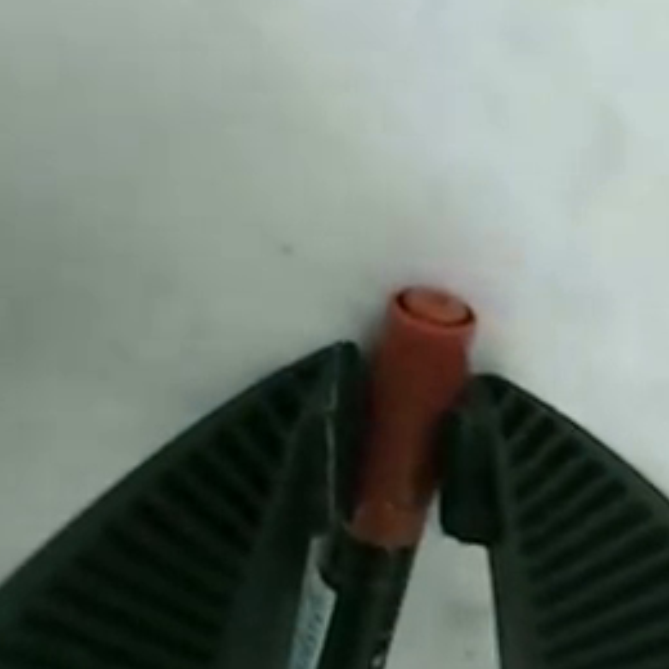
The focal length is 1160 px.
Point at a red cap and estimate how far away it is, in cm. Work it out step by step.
Location: (418, 358)
Edges: (389, 547), (432, 288)
Span in the image = √((432 - 389)² + (547 - 288)²) = 263 px
Real span ≈ 3.1 cm
Depth = focal length × real span / span in the image = 1160 × 3.1 / 263 = 13.7 cm
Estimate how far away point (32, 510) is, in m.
0.142
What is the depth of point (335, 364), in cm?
12.8
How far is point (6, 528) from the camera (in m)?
0.143
